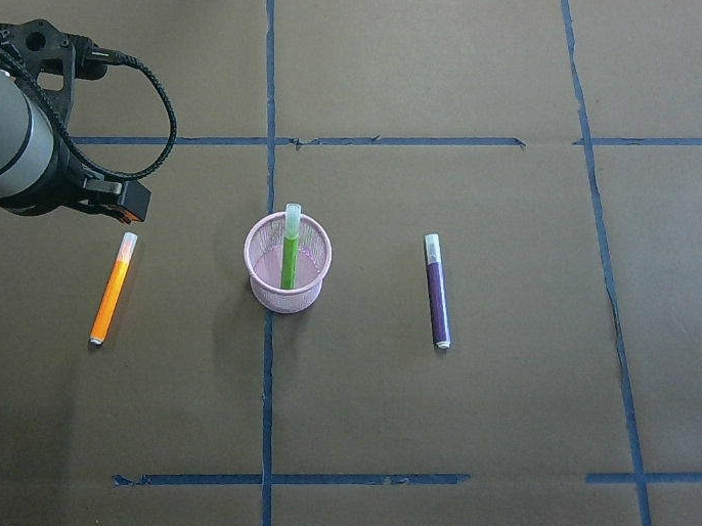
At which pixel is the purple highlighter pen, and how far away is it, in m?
(433, 243), 0.852 m
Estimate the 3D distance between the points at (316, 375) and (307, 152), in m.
0.275
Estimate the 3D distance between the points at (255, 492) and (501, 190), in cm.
45.6
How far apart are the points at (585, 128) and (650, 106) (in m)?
0.096
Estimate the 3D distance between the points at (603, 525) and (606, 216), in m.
0.349
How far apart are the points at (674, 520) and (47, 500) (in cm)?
65.3
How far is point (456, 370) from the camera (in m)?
0.796
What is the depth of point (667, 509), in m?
0.751
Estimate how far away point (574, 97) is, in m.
0.929
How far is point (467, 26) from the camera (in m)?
0.963
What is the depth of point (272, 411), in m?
0.783
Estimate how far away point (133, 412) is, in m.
0.779
